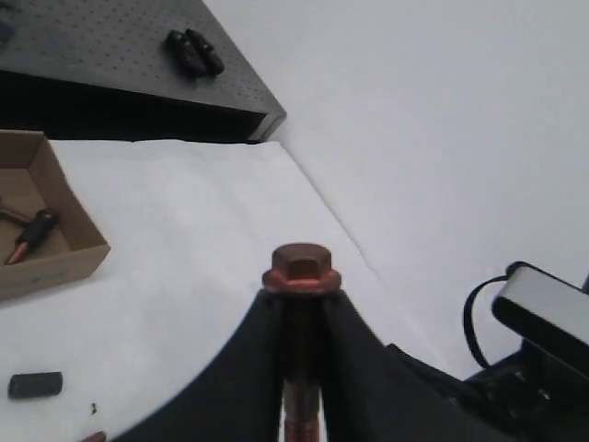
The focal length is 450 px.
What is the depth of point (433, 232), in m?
0.780
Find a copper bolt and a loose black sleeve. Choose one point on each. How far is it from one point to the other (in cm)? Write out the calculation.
Copper bolt: pixel (302, 272), depth ≈ 10.5 cm
Loose black sleeve: pixel (34, 384), depth ≈ 34.3 cm
Gap in the image plane ≈ 23.1 cm
Depth gap = 34.3 − 10.5 = 23.8 cm
Straight-line distance = √(gap in the image plane² + depth gap²) = √(23.1² + 23.8²) = 33.2 cm
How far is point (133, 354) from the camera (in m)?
0.427
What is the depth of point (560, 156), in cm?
66.4
